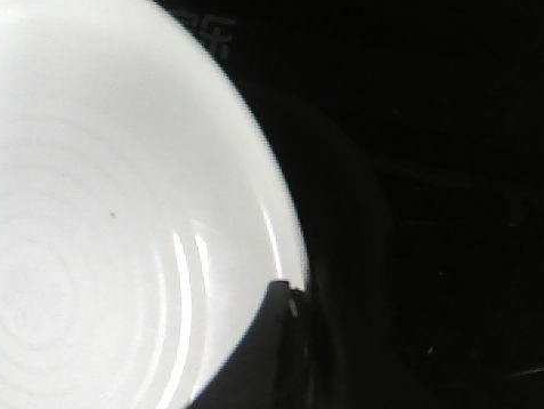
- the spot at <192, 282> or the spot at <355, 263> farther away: the spot at <355, 263>
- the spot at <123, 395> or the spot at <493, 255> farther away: the spot at <493, 255>
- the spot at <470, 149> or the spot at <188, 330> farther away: the spot at <470, 149>
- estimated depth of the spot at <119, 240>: 148 millimetres
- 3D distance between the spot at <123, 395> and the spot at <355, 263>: 83 millimetres
